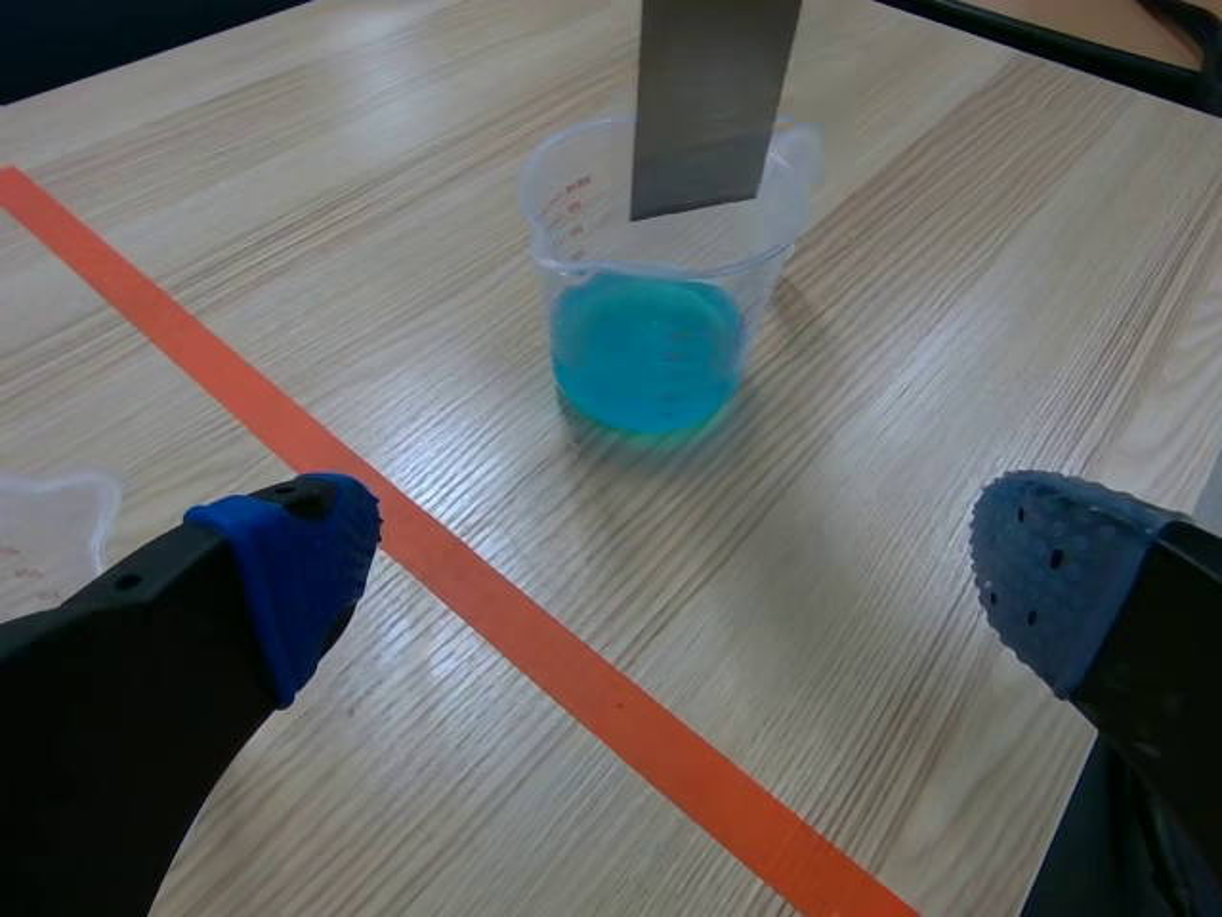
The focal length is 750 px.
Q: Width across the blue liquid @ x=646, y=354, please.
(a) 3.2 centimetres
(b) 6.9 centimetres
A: b
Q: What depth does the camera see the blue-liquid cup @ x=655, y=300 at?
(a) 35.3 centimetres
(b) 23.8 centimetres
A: b
